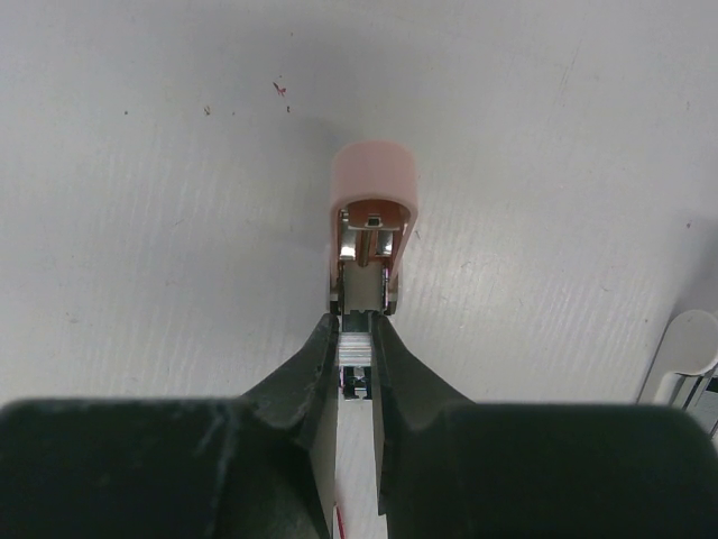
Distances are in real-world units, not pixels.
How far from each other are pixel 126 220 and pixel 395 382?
130 millimetres

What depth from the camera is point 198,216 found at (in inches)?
6.55

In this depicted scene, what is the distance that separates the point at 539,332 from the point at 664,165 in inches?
3.25

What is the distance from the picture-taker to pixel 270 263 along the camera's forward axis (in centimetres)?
17.1

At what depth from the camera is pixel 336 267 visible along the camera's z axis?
14.1 centimetres

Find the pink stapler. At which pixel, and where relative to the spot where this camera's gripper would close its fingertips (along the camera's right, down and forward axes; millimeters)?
(375, 191), offset (5, -36, -50)

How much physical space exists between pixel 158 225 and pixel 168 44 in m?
0.065

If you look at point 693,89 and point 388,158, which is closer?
point 388,158

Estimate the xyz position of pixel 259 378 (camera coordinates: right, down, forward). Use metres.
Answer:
(-0.042, 0.044, 0.180)

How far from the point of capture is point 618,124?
0.168 m

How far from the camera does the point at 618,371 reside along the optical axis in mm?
187

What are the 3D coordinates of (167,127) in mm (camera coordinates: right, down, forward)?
(-71, -53, 160)

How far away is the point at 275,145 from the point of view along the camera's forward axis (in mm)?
163

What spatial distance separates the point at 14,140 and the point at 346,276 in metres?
0.132

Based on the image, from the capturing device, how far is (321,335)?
0.122 meters

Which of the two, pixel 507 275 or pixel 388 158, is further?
pixel 507 275

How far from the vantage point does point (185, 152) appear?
162 mm

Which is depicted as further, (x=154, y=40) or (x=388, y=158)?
(x=154, y=40)
